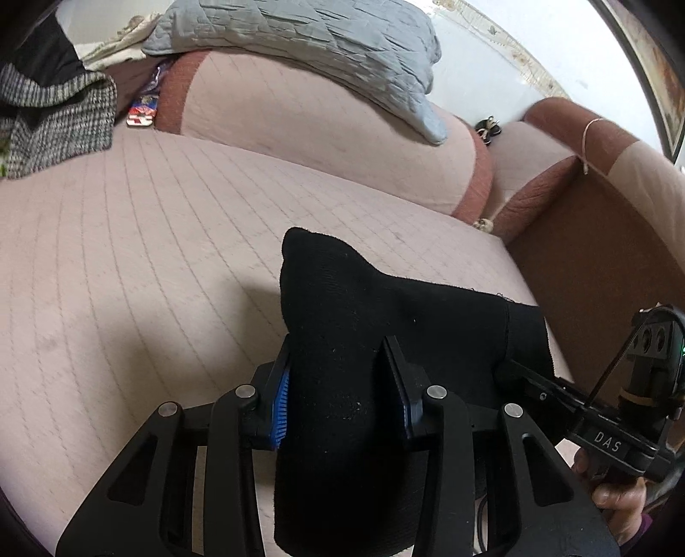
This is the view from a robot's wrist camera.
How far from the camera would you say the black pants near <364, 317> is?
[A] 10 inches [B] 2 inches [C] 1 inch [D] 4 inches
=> [D]
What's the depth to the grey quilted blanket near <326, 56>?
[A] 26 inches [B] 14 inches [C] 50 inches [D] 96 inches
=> [B]
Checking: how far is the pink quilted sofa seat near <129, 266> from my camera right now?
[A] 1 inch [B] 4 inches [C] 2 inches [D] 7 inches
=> [D]
